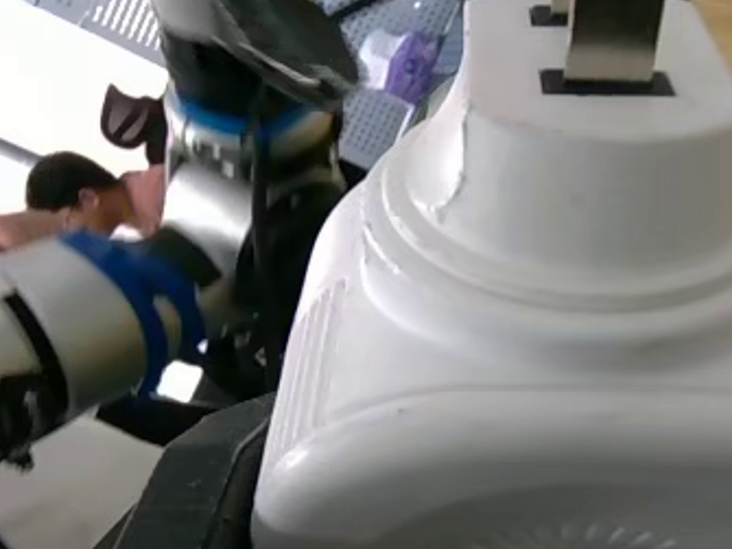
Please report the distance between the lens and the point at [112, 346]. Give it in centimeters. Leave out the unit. 32.9
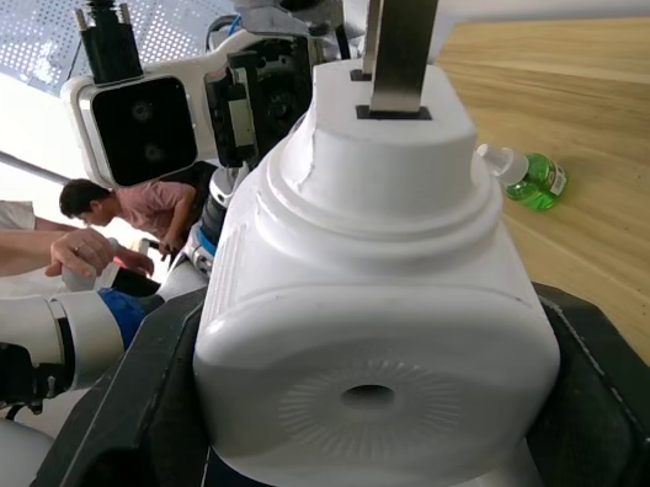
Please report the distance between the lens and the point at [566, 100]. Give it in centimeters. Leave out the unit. 49.0
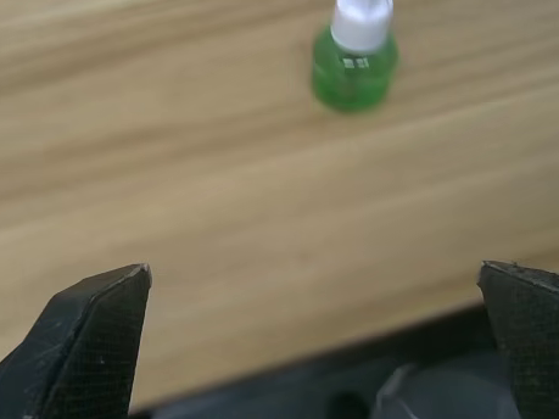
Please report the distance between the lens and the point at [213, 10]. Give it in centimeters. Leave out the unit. 34.6
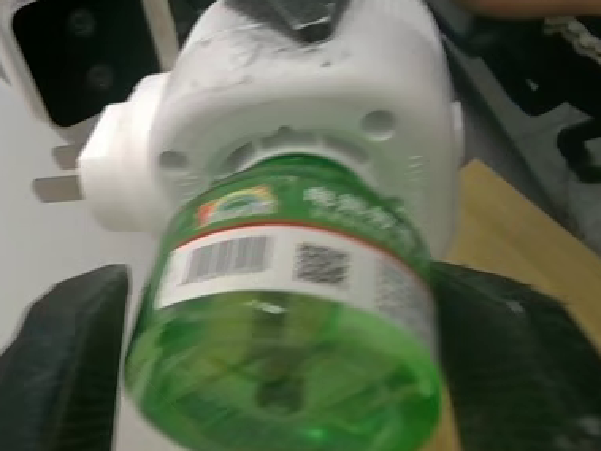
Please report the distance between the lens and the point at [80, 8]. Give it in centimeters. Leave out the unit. 16.6
